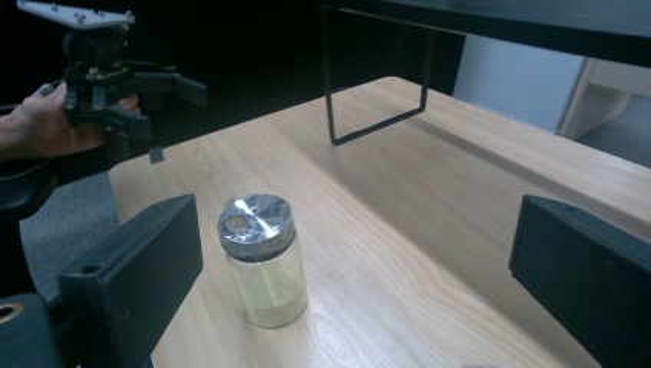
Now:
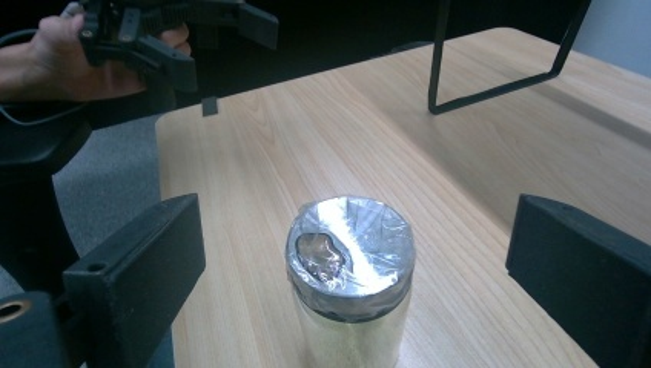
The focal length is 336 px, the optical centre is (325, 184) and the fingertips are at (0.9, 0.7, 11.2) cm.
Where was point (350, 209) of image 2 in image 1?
[254, 200]
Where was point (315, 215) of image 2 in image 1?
[234, 206]
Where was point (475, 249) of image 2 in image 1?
[360, 233]
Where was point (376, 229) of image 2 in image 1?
[270, 207]
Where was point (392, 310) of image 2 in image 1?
[284, 251]
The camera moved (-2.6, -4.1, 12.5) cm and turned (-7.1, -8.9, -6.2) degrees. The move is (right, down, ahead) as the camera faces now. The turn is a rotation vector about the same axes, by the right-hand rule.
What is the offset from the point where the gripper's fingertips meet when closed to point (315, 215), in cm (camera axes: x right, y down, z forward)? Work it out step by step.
In image 1: (234, 206)
Lens distortion: small
Corrected for the turn = (234, 206) rotated by (7.1, 8.9, 6.2) degrees = (289, 157)
Parallax in y = 157 − 215 = -58 px
Pixels from centre = 157 − 184 = -27 px
Depth = (focal length × move down − pixels from centre × move ahead) ÷ parallax = (336 × (-4.1) − (-27) × 12.5) ÷ (-58) = (-1377.6 − (-337.5)) ÷ (-58) = -1040.1 ÷ (-58) = 17.9 cm
Right of the camera = (x − centre x) × depth ÷ focal length = (315 − 325) × 17.9 ÷ 336 = -0.5 cm
Down from the camera = (y − centre y) × depth ÷ focal length = (215 − 184) × 17.9 ÷ 336 = 1.7 cm
From the fingertips = (right, down, depth) − fingertips = (-0.5, 1.7, 17.9) − (0.9, 0.7, 11.2) = (-1.4, 1.0, 6.7) cm
Between the fingers? no
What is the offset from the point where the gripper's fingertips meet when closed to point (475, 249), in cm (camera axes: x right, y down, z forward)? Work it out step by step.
In image 1: (360, 233)
Lens distortion: small
Corrected for the turn = (360, 233) rotated by (7.1, 8.9, 6.2) degrees = (410, 198)
Parallax in x = 410 − 475 = -65 px
Pixels from centre = 410 − 325 = 85 px
Depth = (focal length × move right − pixels from centre × move ahead) ÷ parallax = (336 × (-2.6) − 85 × 12.5) ÷ (-65) = (-873.6 − 1062.5) ÷ (-65) = -1936.1 ÷ (-65) = 29.8 cm
Right of the camera ≈ 13.4 cm
Down from the camera ≈ 5.8 cm
From the fingertips = (right, down, depth) − fingertips = (13.4, 5.8, 29.8) − (0.9, 0.7, 11.2) = (12.5, 5.1, 18.6) cm
Between the fingers? no
